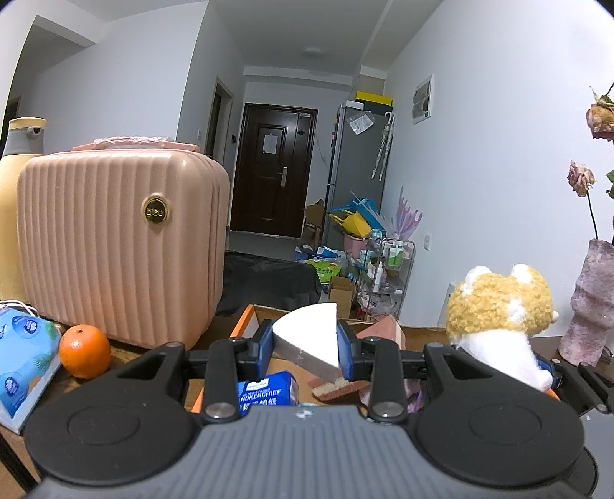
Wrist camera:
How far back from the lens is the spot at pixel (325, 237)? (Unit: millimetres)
2955 millimetres
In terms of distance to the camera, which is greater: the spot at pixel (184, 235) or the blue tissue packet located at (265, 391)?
The spot at pixel (184, 235)
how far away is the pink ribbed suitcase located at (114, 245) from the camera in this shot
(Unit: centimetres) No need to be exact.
26 centimetres
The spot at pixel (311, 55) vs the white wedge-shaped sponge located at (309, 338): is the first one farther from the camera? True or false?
True
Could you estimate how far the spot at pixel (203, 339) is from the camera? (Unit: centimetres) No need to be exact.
36 centimetres
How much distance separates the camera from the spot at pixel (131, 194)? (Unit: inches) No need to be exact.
10 inches
